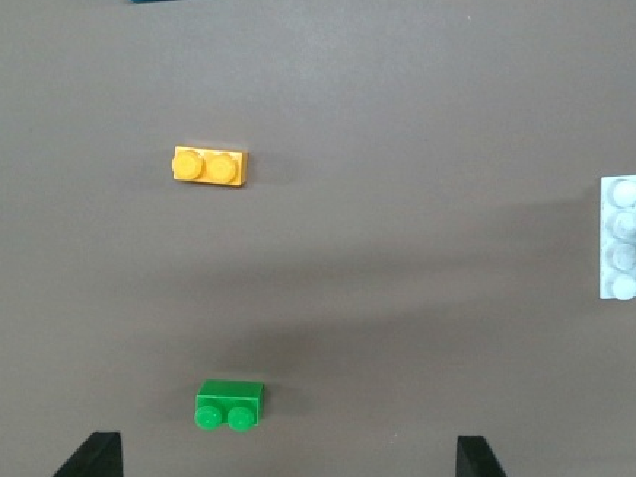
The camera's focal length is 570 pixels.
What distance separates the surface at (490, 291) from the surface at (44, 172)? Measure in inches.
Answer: about 18.3in
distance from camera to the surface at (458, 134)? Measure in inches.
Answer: about 21.7in
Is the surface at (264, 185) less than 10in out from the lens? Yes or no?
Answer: no
